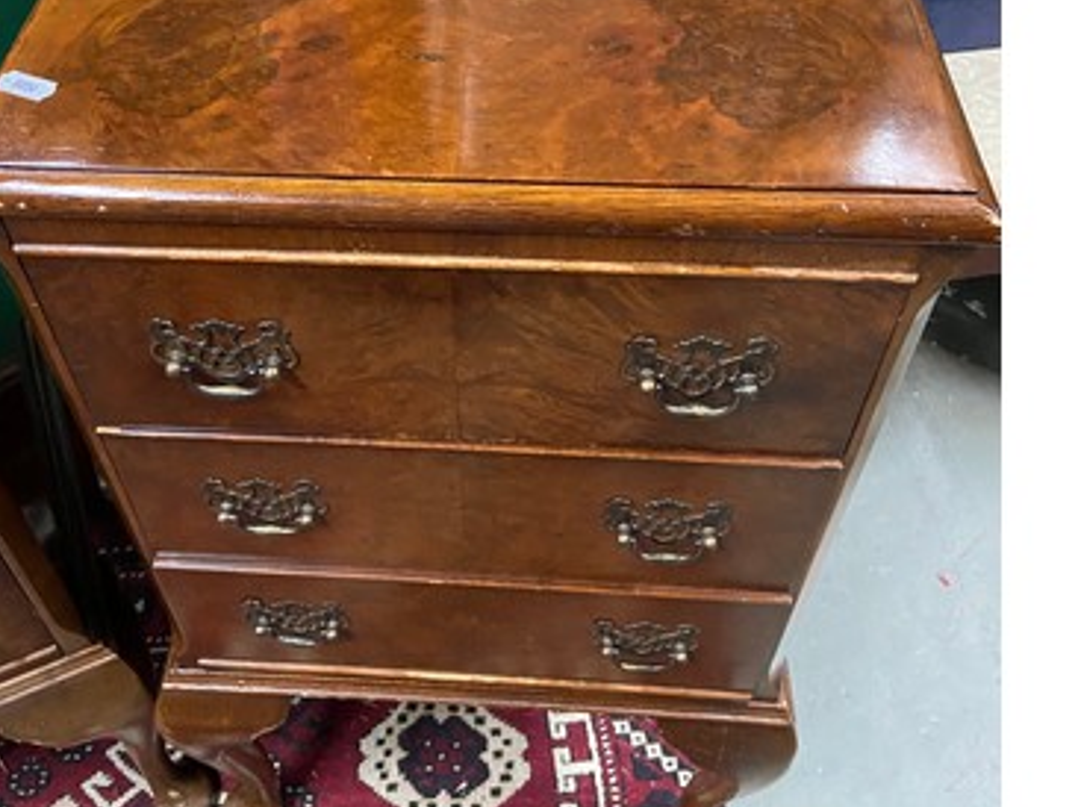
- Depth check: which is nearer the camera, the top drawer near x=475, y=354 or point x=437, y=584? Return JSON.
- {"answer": "top drawer near x=475, y=354"}
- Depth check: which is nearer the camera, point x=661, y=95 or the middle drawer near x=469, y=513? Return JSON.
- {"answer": "point x=661, y=95"}
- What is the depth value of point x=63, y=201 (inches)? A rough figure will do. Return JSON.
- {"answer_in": 29}
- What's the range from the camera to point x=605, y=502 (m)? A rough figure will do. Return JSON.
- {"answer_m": 0.86}
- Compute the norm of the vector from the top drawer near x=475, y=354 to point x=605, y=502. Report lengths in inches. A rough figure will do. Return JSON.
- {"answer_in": 5}
